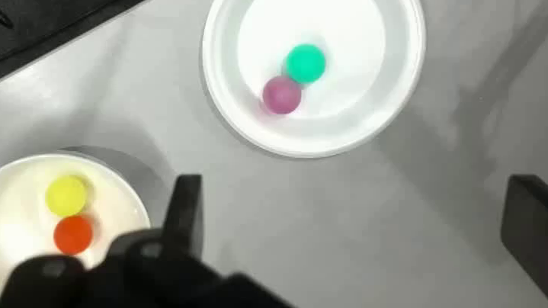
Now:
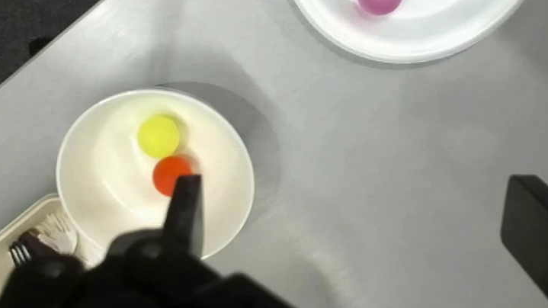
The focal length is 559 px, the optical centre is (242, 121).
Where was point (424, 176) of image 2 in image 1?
[301, 255]
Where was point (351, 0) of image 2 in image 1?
[257, 97]
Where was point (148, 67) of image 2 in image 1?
[65, 129]
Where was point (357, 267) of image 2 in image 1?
out of view
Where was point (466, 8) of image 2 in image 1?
[349, 118]
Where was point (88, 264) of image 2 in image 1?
out of view
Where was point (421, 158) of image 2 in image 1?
[300, 239]
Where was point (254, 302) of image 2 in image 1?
on the gripper
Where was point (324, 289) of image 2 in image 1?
out of view
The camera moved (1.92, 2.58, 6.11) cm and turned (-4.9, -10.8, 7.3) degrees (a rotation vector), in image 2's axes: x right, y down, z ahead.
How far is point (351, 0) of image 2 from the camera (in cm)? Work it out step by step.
Same point in image 1: (257, 97)
Lens distortion: small
Without the rotation = (257, 97) rotated by (4.9, 10.8, -7.3) degrees = (358, 39)
Parallax in y = 39 - 0 = 39 px
Pixels from centre = 39 - 121 = -82 px
Depth = (focal length · move down - pixels from centre · move ahead) / parallax = (559 · 2.58 - (-82) · 6.11) / 39 = (1442.22 - (-501.02)) / 39 = 1943.24 / 39 = 49.8 cm
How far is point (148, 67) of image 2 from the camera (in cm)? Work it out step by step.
Same point in image 1: (65, 129)
Lens distortion: small
Without the rotation = (65, 129) rotated by (4.9, 10.8, -7.3) degrees = (175, 97)
Parallax in y = 97 - 67 = 30 px
Pixels from centre = 97 - 121 = -24 px
Depth = (focal length · move down - pixels from centre · move ahead) / parallax = (559 · 2.58 - (-24) · 6.11) / 30 = (1442.22 - (-146.64)) / 30 = 1588.86 / 30 = 53.0 cm
